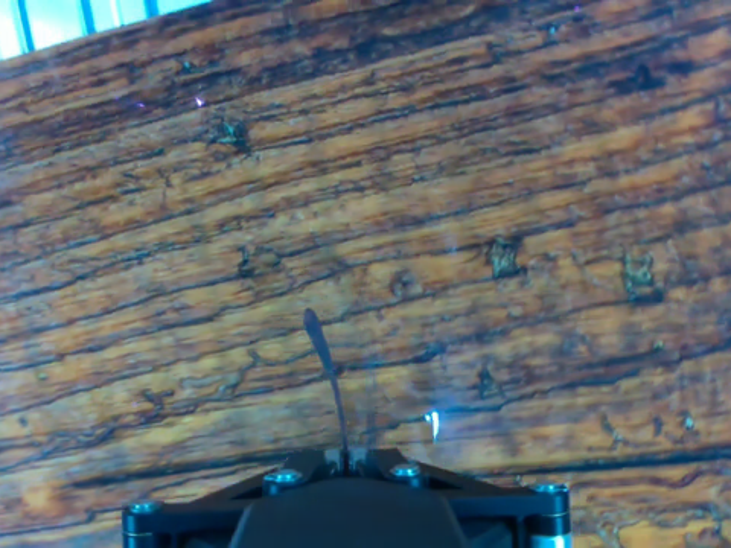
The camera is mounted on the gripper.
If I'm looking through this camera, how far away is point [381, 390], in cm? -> 41.8 cm.
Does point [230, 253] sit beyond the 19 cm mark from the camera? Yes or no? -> Yes.
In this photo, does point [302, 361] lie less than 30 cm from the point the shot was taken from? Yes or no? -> No.
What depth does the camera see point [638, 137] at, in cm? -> 39.3 cm.
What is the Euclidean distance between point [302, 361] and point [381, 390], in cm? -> 5.2 cm.
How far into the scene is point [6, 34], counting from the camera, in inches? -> 16.2 in.
